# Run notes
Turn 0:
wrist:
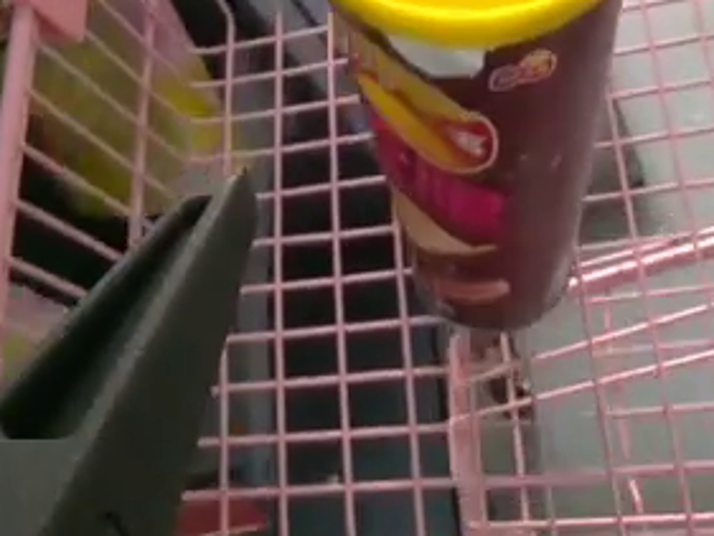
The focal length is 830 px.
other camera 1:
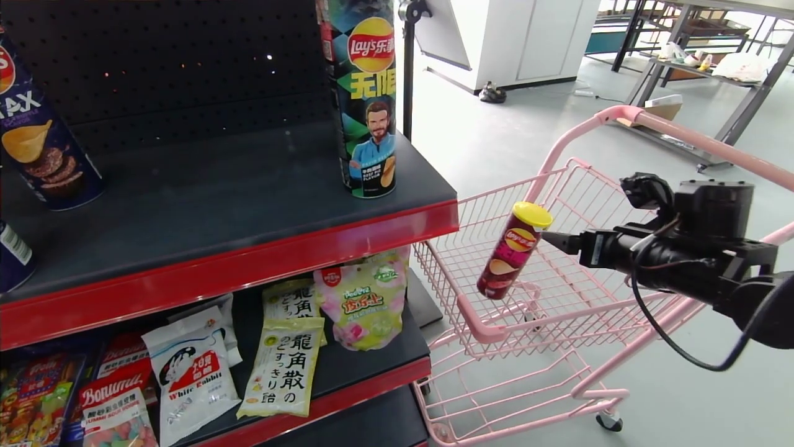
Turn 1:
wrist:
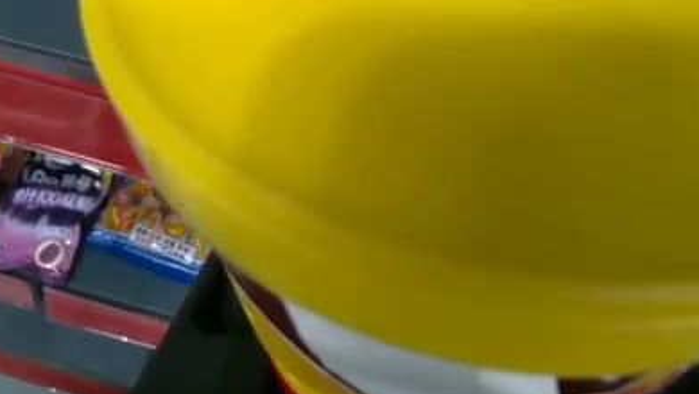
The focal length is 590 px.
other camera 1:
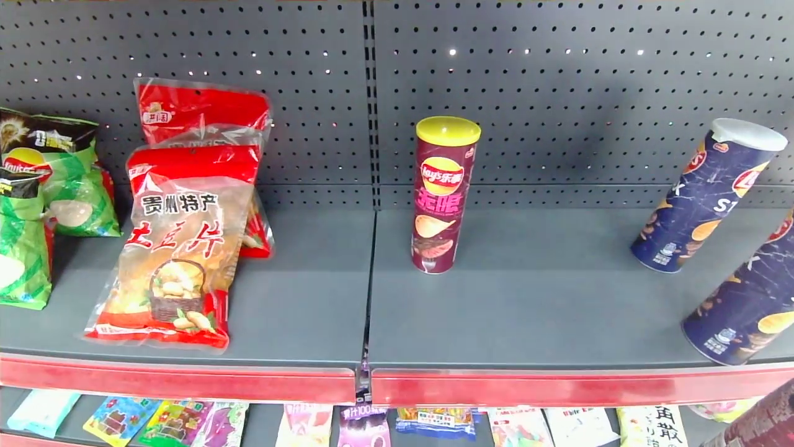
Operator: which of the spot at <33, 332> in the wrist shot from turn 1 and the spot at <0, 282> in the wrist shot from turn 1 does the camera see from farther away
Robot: the spot at <33, 332> in the wrist shot from turn 1
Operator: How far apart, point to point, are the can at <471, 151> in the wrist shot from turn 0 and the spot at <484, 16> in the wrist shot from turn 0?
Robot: 51 mm
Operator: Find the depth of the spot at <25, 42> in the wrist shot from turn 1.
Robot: 253 mm
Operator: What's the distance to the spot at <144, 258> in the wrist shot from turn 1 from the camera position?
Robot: 622 mm
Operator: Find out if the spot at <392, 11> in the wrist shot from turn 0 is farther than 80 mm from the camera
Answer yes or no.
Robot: yes
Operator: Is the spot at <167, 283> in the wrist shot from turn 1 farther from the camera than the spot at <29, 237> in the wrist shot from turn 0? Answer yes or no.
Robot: yes
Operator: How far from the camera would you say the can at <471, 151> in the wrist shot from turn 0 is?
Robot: 195 mm
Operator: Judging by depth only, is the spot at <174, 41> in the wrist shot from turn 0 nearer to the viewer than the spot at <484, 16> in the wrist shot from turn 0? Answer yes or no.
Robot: no
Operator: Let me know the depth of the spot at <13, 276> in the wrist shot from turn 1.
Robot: 632 mm
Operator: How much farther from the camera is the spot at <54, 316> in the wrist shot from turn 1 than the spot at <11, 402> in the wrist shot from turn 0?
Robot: 561 mm
